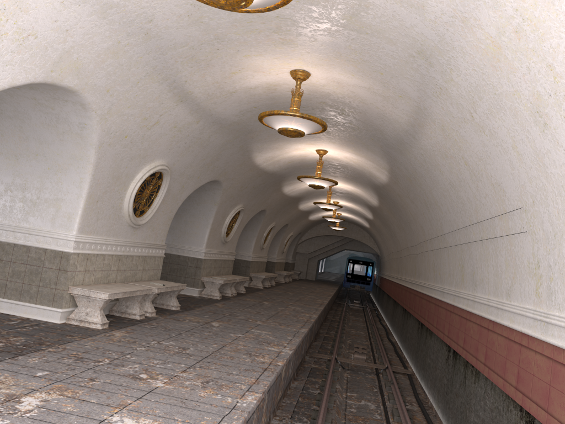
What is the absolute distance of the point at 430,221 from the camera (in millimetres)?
10043

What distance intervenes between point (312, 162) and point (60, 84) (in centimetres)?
861

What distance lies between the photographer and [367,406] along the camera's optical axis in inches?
356

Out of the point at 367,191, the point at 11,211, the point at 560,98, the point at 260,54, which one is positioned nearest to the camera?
the point at 560,98

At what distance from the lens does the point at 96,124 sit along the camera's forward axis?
6237 mm

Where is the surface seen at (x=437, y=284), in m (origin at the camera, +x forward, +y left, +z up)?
(9.99, -3.17, -1.48)

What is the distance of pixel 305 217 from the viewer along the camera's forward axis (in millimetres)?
25219

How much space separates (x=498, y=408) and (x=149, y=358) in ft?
13.2

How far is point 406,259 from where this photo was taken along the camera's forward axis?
624 inches

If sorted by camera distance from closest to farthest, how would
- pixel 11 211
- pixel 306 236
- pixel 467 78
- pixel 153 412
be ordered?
pixel 153 412, pixel 467 78, pixel 11 211, pixel 306 236

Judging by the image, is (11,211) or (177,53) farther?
(11,211)

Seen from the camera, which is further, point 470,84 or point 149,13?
point 149,13

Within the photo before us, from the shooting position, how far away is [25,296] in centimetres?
681

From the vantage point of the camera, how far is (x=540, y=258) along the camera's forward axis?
4518 millimetres

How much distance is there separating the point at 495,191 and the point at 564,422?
100 inches

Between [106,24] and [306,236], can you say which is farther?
[306,236]

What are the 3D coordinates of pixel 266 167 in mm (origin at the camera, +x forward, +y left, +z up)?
(12800, 411, 1162)

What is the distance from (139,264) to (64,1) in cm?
539

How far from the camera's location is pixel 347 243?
33015mm

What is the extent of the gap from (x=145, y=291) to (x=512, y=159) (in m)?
5.76

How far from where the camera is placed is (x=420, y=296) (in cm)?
1235

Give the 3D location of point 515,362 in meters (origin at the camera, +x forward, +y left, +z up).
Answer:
(4.97, -2.37, -1.53)

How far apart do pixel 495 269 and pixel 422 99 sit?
7.40 feet
